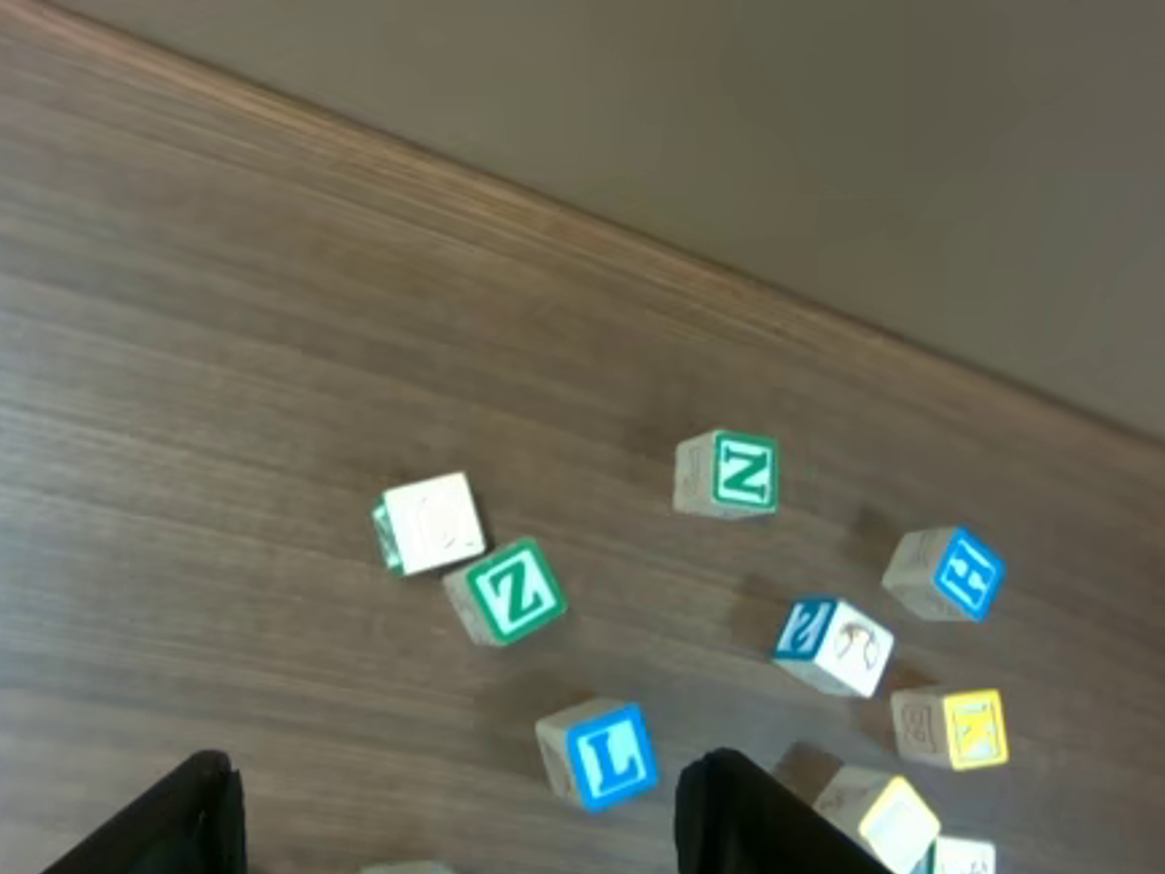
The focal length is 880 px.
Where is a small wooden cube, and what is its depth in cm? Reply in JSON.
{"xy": [727, 461], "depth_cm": 34.7}
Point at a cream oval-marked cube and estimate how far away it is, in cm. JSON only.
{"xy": [870, 805], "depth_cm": 34.2}
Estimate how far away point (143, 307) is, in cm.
32.4
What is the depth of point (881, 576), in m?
0.395
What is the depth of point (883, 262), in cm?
36.3
